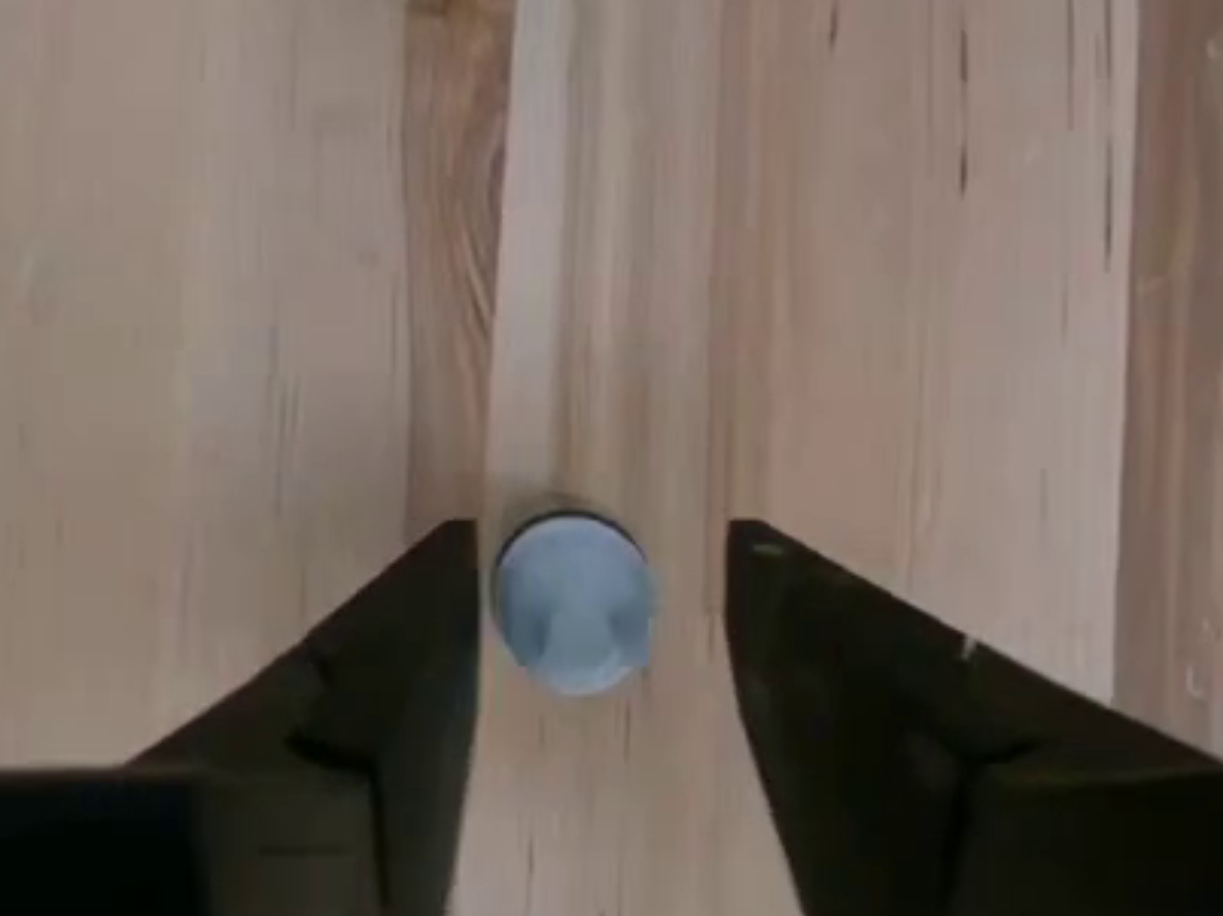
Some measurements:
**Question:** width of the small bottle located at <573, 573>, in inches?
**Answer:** 0.7 inches

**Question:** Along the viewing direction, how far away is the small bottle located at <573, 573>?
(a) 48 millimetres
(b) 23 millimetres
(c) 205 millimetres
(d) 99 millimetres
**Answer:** d

